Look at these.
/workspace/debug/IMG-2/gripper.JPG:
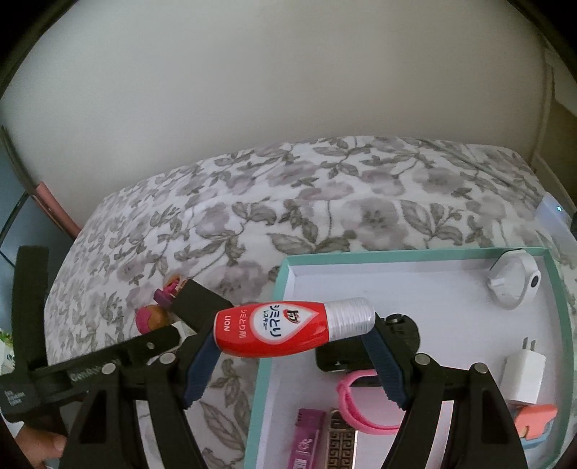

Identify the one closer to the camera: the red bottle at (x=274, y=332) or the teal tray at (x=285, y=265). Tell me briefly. The red bottle is in front.
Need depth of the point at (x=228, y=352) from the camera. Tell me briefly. 9.2 cm.
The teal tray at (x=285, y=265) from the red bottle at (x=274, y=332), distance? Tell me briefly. Approximately 10.2 cm.
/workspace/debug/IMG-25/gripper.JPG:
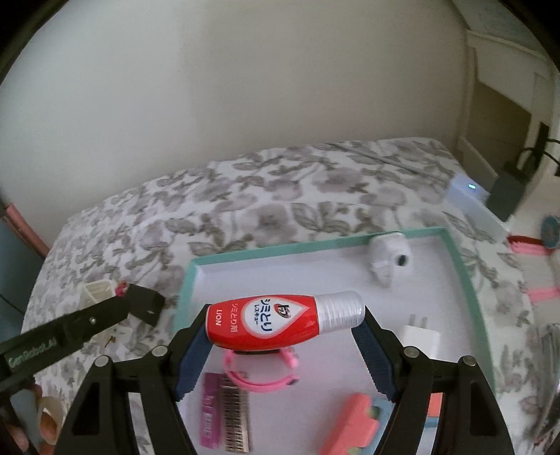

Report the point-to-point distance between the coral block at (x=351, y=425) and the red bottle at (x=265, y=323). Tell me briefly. Straight line: 11.8 cm.
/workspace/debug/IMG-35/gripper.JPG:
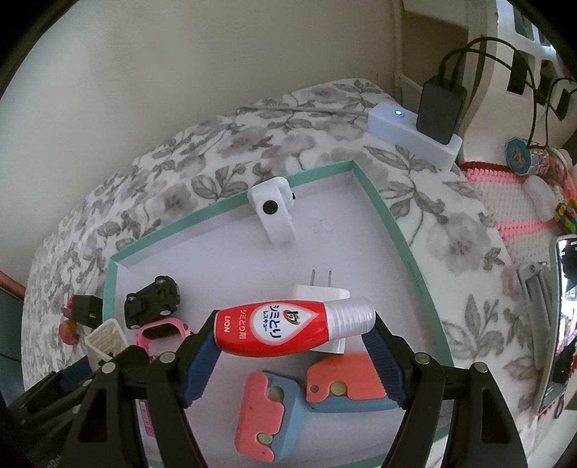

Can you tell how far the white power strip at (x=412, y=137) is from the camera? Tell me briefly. Maybe 19.4 cm.
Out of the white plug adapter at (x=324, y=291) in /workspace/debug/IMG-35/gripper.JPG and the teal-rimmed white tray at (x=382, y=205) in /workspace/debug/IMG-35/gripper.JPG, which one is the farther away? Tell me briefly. The teal-rimmed white tray lies farther out.
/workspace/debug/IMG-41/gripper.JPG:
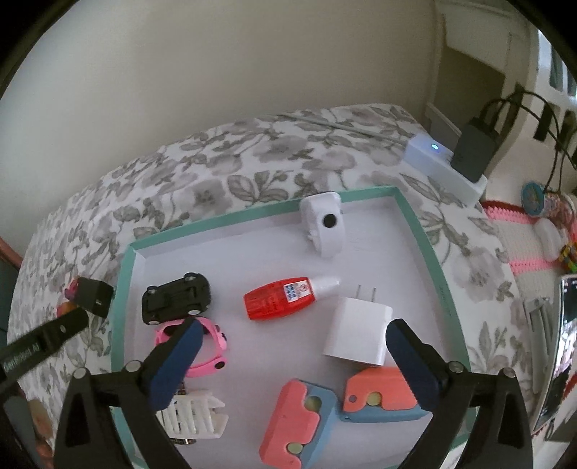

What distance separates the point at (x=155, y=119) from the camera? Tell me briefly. 33.3 cm from the camera.
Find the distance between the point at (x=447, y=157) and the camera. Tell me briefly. Estimated at 20.4 cm.
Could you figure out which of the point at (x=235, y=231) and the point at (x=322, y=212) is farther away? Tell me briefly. The point at (x=235, y=231) is the more distant one.
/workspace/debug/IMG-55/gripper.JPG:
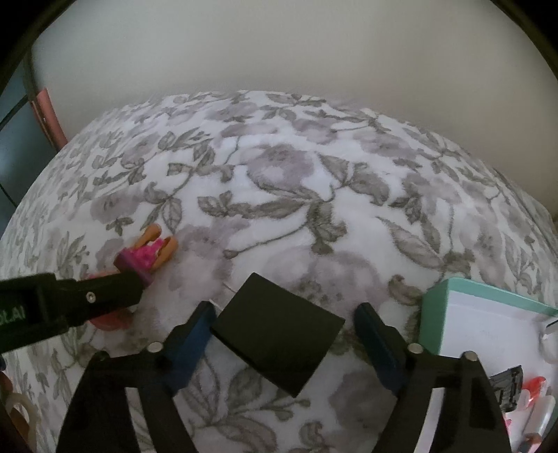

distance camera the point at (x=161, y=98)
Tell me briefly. 34.2 cm.
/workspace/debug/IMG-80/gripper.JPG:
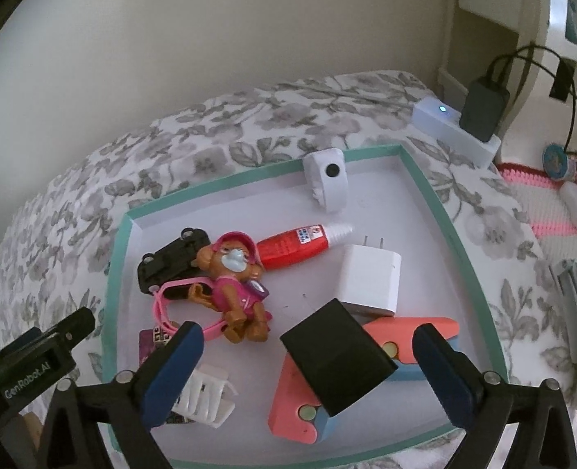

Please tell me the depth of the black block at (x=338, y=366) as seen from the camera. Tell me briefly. The camera is 10.6 cm from the black block at (x=338, y=366).
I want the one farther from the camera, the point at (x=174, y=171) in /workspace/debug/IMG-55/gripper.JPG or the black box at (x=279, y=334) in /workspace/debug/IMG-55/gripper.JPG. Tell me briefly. The point at (x=174, y=171) in /workspace/debug/IMG-55/gripper.JPG, I'd say.
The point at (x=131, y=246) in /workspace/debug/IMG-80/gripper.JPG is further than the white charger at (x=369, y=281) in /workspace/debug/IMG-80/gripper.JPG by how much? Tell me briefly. The point at (x=131, y=246) in /workspace/debug/IMG-80/gripper.JPG sits 7.7 cm further back.
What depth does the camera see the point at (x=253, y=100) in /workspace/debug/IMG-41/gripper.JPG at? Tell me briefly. That's 34.6 cm.
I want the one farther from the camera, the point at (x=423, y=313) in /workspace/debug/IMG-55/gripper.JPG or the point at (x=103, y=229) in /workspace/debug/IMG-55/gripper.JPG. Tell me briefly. The point at (x=103, y=229) in /workspace/debug/IMG-55/gripper.JPG sits farther back.
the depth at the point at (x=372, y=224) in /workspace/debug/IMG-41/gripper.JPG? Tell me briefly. Somewhere near 20.1 cm.
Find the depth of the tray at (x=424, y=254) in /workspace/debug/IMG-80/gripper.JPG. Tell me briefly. It's about 17.8 cm away.
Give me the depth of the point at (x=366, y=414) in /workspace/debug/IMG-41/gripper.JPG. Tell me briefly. The point at (x=366, y=414) in /workspace/debug/IMG-41/gripper.JPG sits about 11.1 cm away.
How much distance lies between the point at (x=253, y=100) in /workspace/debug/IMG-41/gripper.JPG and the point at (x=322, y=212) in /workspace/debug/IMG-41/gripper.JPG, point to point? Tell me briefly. Best guess: 34.9 cm.
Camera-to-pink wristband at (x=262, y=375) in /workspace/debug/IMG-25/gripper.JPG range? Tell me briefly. Estimated at 16.2 cm.
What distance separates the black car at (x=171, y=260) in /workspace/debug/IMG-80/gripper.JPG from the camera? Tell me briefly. 18.7 cm, roughly.
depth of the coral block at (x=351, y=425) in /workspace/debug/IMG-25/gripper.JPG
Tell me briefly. It's roughly 10.4 cm from the lens.
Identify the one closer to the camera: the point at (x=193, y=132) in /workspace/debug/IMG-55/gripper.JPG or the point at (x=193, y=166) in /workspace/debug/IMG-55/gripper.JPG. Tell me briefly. The point at (x=193, y=166) in /workspace/debug/IMG-55/gripper.JPG, I think.
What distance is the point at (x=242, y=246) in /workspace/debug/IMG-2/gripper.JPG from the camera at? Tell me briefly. The depth is 25.0 cm.
